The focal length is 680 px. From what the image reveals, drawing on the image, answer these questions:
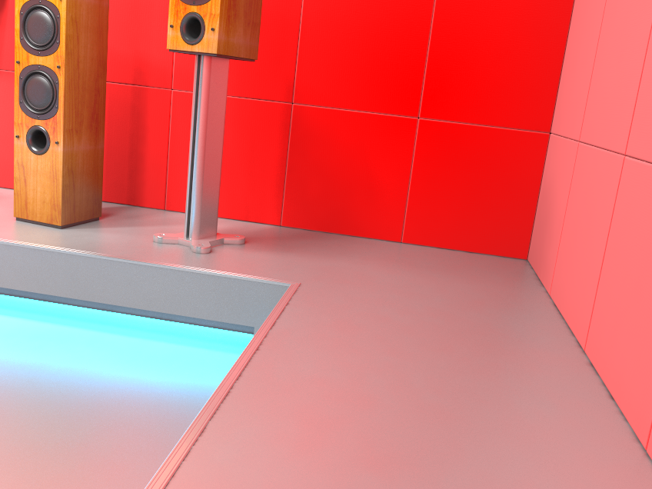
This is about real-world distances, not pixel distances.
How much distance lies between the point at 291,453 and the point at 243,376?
294 millimetres

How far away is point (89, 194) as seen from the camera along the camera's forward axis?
8.14 ft

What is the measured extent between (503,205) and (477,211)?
0.34 feet

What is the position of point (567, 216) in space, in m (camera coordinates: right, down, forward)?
(0.75, -0.09, 2.12)

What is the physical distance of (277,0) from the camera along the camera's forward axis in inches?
103

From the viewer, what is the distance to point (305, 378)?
1.40 meters

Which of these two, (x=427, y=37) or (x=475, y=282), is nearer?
(x=475, y=282)

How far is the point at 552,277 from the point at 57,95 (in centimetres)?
174

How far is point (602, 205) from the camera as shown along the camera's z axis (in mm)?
1751

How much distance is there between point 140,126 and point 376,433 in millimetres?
1992

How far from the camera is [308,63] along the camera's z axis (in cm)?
266

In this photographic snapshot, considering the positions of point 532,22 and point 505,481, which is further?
point 532,22

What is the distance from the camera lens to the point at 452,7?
2.54m

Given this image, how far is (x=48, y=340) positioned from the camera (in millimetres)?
2047

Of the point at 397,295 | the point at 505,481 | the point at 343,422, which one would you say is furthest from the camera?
the point at 397,295

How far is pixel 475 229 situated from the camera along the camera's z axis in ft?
8.87

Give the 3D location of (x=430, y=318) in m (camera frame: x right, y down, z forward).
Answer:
(0.28, 0.20, 1.86)

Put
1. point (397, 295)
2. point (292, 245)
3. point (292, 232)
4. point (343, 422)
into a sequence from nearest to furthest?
1. point (343, 422)
2. point (397, 295)
3. point (292, 245)
4. point (292, 232)

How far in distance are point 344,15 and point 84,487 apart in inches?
75.5

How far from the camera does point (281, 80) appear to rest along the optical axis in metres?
2.69

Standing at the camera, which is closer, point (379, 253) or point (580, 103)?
point (580, 103)

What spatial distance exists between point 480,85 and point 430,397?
5.11 ft

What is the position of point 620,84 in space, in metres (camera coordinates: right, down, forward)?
(0.75, -0.41, 1.74)
